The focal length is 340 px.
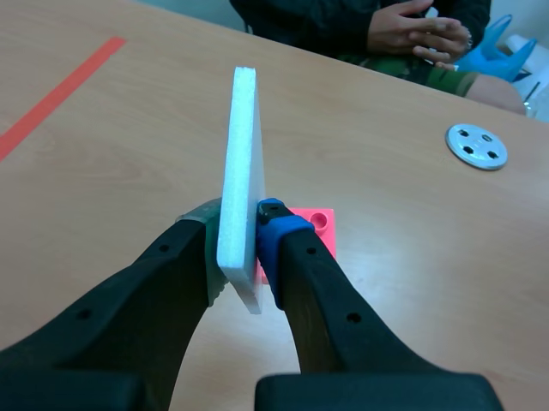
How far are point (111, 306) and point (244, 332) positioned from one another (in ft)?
0.65

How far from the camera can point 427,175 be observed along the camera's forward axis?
0.36m

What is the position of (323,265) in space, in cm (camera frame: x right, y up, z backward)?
(1.1, -1.5, -8.3)

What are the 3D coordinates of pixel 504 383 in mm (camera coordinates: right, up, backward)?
(173, -139, -255)

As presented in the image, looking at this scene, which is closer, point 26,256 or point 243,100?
point 243,100

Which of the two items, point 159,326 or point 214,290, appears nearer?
point 159,326

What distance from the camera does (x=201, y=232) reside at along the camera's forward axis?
103 mm

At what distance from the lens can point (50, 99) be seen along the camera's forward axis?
1.168ft

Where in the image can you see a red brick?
(327,233)

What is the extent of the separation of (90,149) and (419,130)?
366 mm

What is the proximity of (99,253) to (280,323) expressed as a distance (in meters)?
0.15

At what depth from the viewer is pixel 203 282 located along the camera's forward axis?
0.352 ft

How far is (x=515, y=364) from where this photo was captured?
10.39 inches

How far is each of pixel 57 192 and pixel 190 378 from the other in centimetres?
19.9

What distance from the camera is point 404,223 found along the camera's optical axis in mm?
327

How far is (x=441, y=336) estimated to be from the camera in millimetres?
267

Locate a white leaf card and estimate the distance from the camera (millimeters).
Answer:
(242, 145), 98 millimeters

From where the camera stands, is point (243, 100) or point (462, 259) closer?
point (243, 100)

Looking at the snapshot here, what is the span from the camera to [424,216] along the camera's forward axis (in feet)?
1.10
